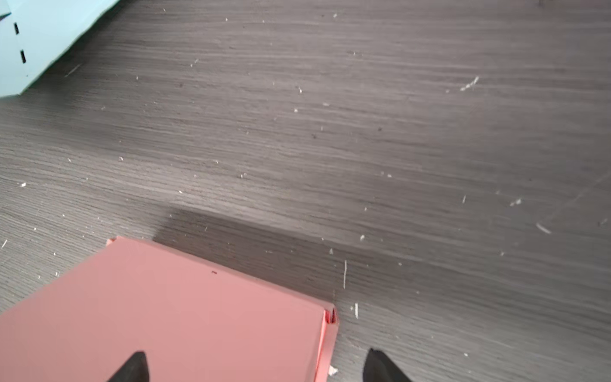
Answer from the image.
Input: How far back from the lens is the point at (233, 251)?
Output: 21.0 cm
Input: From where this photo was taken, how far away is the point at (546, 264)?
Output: 18.0 cm
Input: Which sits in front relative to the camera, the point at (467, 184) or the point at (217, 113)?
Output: the point at (467, 184)
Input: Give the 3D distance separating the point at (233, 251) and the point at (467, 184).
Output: 15.9 cm
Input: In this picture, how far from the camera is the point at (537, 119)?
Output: 19.3 cm
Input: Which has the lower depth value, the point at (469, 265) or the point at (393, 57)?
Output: the point at (469, 265)
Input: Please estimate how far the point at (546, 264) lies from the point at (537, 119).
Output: 7.8 cm
